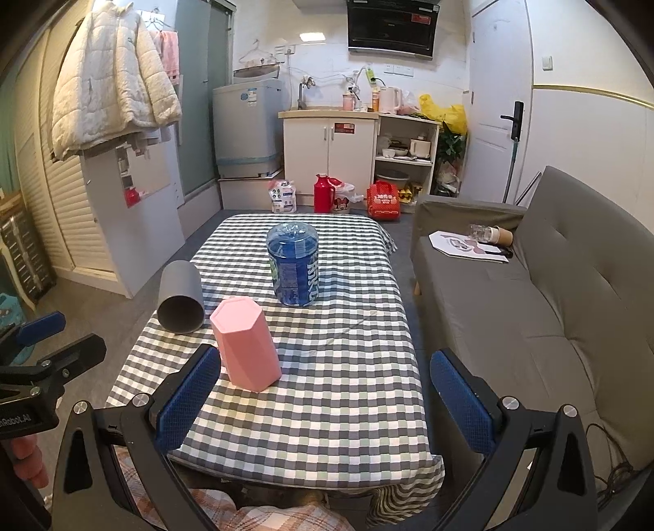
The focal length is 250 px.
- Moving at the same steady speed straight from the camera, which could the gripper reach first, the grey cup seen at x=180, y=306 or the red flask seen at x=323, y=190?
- The grey cup
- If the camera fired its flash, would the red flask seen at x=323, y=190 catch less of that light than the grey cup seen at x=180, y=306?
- Yes
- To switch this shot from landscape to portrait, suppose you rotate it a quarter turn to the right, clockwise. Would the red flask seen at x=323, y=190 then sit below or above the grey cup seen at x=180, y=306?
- Below
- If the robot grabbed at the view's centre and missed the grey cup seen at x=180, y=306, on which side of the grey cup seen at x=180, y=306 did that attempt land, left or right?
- Right
